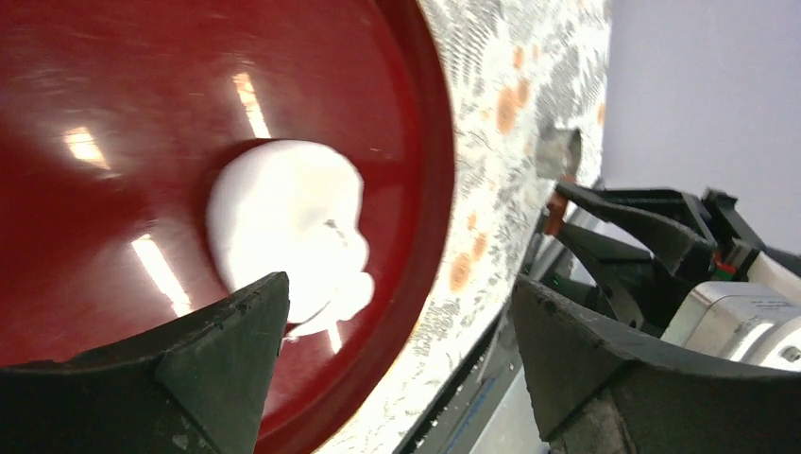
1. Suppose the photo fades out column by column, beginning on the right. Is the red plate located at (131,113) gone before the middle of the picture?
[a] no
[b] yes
[a] no
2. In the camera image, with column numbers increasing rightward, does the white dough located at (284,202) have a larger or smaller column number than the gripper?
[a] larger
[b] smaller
[b] smaller
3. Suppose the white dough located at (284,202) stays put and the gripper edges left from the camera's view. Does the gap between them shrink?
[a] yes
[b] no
[a] yes
